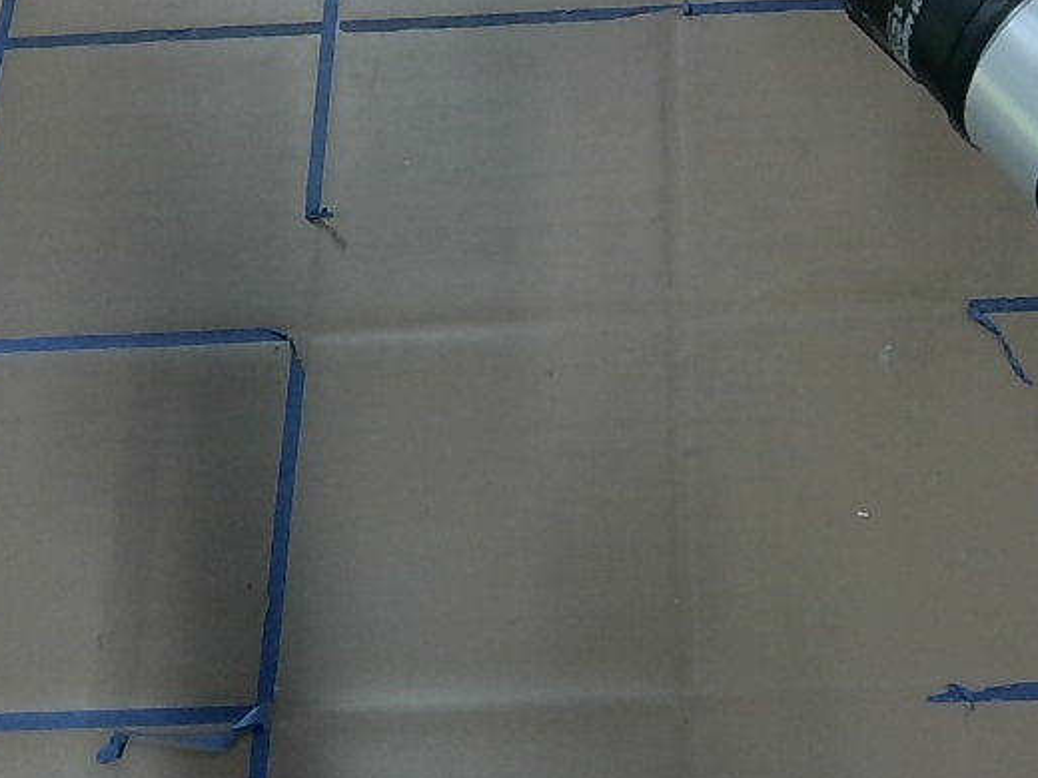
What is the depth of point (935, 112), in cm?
93.9
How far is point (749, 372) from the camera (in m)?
0.868
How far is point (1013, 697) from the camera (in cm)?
77.5
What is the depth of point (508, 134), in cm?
95.1
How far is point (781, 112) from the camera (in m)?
0.946
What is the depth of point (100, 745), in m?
0.796
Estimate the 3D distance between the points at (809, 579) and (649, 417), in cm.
13.8
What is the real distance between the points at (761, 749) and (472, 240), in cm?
37.4
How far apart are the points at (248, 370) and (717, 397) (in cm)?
30.0
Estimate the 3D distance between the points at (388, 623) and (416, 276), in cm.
22.8
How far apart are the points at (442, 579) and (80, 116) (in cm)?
43.5
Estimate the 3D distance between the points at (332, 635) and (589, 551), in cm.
15.7
